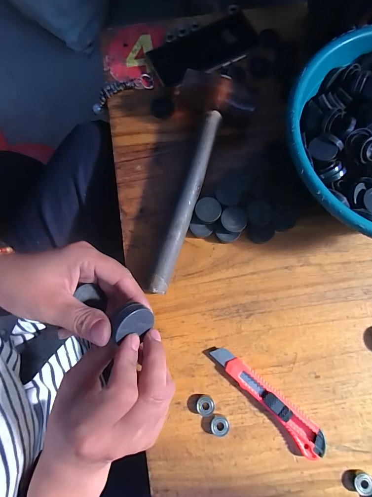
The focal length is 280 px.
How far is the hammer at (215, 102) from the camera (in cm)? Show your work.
Edge pixels: (246, 87), (148, 290)
True span parallel to the image plane ≈ 28.6 cm
Span in the image = √((246 − 148)² + (290 − 87)²) = 225 px
Distance = focal length × true span / span in the image = 280 × 28.6 / 225 = 35.6 cm
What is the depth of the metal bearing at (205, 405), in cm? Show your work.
Edge pixels: (205, 394), (205, 417)
True span parallel to the image plane ≈ 2.6 cm
Span in the image = 417 − 394 = 23 px
Distance = focal length × true span / span in the image = 280 × 2.6 / 23 = 31.7 cm
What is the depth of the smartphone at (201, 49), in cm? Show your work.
Edge pixels: (154, 72), (253, 28)
True span parallel to the image plane ≈ 16.2 cm
Span in the image = √((253 − 154)² + (72 − 28)²) = 108 px
Distance = focal length × true span / span in the image = 280 × 16.2 / 108 = 42.0 cm
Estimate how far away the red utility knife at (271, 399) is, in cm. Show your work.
Edge pixels: (221, 347), (323, 456)
True span parallel to the image plane ≈ 17.5 cm
Span in the image = √((323 − 221)² + (456 − 347)²) = 149 px
Distance = focal length × true span / span in the image = 280 × 17.5 / 149 = 32.9 cm
